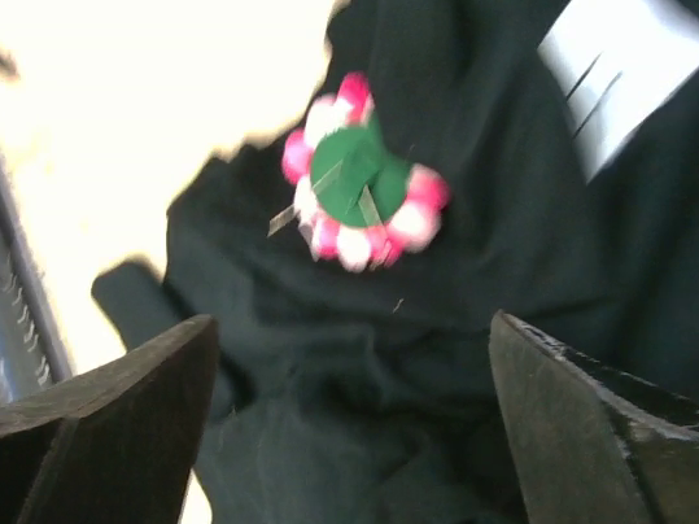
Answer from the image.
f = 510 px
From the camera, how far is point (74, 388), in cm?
8.9cm
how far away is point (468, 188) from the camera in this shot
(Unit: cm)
16.9cm
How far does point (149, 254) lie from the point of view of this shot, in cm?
29.6cm
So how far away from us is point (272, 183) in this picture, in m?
0.237m
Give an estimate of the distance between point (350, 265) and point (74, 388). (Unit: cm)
12.7cm
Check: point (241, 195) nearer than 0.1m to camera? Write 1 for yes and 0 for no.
0
